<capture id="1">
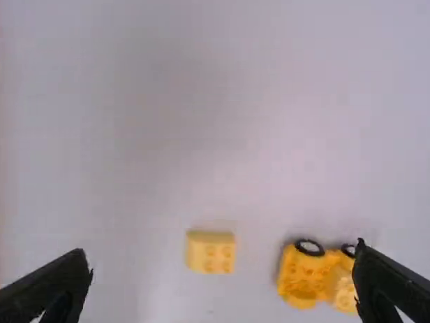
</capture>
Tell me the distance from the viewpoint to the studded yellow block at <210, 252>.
Approx. 254 millimetres
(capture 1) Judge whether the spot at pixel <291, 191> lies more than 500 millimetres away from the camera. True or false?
False
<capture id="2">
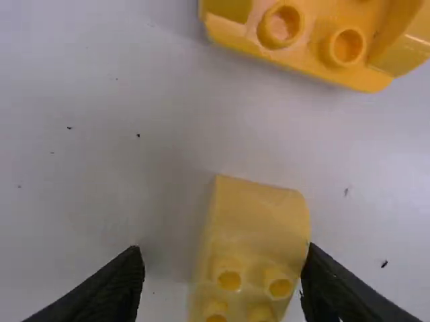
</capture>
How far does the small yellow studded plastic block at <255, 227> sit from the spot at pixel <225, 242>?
Approx. 9 millimetres
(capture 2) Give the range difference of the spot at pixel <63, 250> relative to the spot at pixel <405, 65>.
Approx. 32 millimetres
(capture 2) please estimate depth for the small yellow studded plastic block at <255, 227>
Approx. 75 millimetres
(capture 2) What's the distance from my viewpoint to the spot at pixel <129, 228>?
Approx. 95 millimetres
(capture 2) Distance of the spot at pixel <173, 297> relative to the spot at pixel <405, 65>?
Approx. 110 millimetres
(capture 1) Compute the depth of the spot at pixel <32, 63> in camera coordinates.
Approx. 234 millimetres
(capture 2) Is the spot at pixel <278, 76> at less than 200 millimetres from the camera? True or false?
True
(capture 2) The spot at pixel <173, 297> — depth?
Approx. 106 millimetres
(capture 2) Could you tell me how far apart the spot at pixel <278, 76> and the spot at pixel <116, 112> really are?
Approx. 53 millimetres
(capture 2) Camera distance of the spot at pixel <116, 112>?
Approx. 83 millimetres
